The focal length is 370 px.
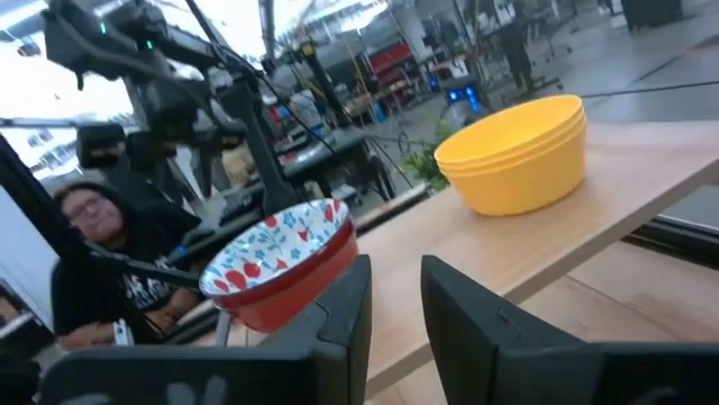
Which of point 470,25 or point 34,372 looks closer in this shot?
point 34,372

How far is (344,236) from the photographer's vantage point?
25.0 cm

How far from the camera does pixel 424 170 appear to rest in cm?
68.9

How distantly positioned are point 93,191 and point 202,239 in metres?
0.428

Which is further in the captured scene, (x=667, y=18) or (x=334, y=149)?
(x=667, y=18)

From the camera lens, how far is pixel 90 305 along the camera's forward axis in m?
1.231

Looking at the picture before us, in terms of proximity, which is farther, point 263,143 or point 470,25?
point 470,25

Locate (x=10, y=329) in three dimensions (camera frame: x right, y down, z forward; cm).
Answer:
(-312.8, 111.0, 322.8)

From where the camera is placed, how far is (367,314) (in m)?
0.085

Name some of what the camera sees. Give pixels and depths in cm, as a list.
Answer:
- shelf bowls (303, 277): 22.5 cm

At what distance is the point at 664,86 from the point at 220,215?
11.731 ft

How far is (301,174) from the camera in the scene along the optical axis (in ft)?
3.869

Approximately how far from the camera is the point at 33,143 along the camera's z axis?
11.077ft

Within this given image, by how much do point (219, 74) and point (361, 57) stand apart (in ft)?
12.379

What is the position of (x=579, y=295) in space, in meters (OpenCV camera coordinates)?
(0.233, 0.096, 0.385)

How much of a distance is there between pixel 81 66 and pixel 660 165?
53.0cm

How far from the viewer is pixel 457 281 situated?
0.085 meters

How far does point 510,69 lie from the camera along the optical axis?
14.298 ft
